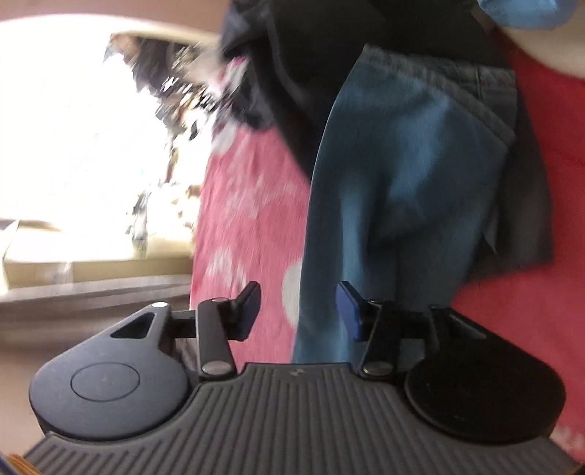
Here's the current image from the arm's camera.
- What distance separates the spot at (382, 310) from the spot at (163, 232) (cm)? No need to be exact. Leave out the unit.
= 259
- How far into the scene is the spot at (163, 232), counting from the camera (cm)? No need to be exact. Leave out the unit.
= 233
- Identify the one closer to the camera: the spot at (444, 224) or the spot at (135, 277).
= spot at (444, 224)
- which one is more distant the spot at (309, 28) or the spot at (78, 295)
= spot at (78, 295)
- Please compare the spot at (382, 310) and the spot at (162, 220) and say which is nearer to the camera.
= spot at (382, 310)
- What's the spatial distance between the spot at (162, 220) and the spot at (135, 277) (cm)? No need to be exact. Leave out the unit.
= 84
- Using depth, how far is the spot at (78, 295) from the spot at (444, 224) (cm)? No need to be exact. Leave out the unit.
= 196
